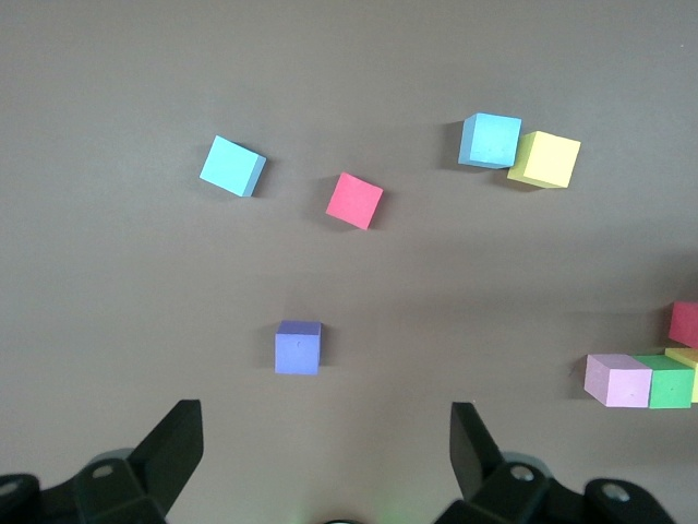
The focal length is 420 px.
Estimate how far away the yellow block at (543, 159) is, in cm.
54.5
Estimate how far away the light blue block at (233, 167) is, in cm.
53.2
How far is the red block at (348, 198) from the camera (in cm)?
55.7
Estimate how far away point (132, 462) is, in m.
0.12
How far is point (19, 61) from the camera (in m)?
0.58
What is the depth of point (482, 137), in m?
0.55
